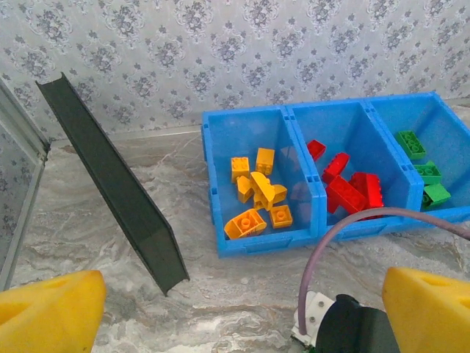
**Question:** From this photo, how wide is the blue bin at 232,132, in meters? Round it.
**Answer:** Just about 0.16 m.

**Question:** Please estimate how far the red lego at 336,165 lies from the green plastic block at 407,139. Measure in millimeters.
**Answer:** Just about 185 mm.

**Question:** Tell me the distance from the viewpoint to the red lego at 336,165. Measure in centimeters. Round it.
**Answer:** 55 cm or so.

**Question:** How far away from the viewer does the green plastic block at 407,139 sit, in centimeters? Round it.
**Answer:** Close to 60 cm.

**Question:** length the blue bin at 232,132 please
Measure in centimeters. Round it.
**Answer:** 25 cm, roughly.

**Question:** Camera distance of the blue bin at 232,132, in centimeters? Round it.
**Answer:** Roughly 54 cm from the viewpoint.

